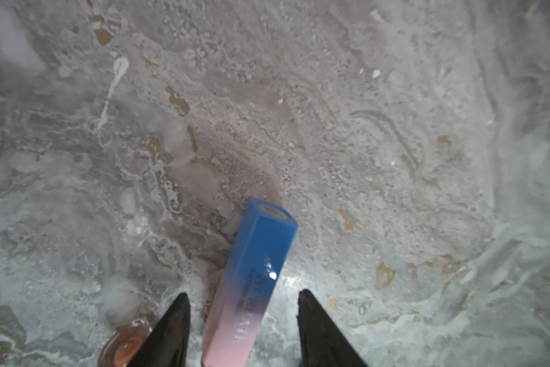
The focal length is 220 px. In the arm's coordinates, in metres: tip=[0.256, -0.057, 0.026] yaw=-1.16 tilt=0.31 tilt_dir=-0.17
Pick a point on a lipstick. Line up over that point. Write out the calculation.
Lipstick: pixel (259, 252)
Spot straight below the gripper: (244, 300)
Error right in the picture ~ 0.005 m
Error up in the picture ~ 0.024 m
Picture right, in the arm's axes = (cos(yaw), sin(yaw)) = (cos(-1.16), sin(-1.16)) = (0.399, -0.917)
Picture up, in the arm's axes = (-sin(yaw), cos(yaw)) = (0.917, 0.399)
Move = error right * picture right + error up * picture up = 0.005 * (0.399, -0.917) + 0.024 * (0.917, 0.399) = (0.024, 0.005) m
Goal = tip + move = (0.256, -0.057) + (0.024, 0.005) = (0.280, -0.052) m
Length of the move = sqrt(0.024**2 + 0.005**2) = 0.025 m
Already lined up (within 0.02 m)? 0.025 >= 0.02, so no
